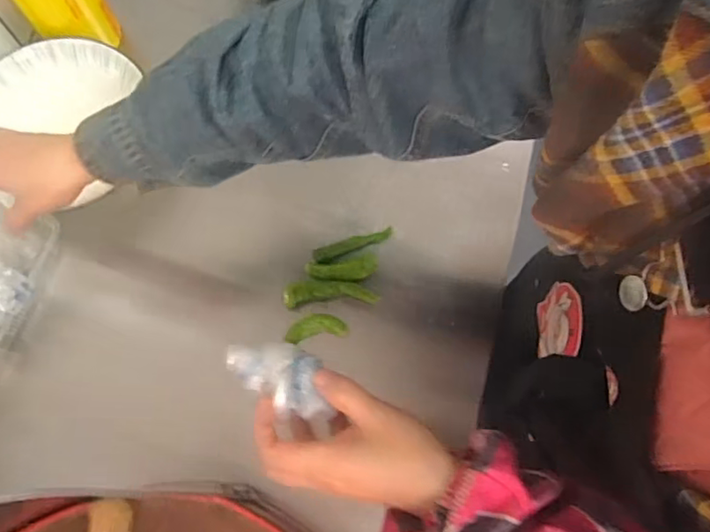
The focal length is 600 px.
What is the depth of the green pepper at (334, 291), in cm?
62.1
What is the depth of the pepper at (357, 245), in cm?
64.9
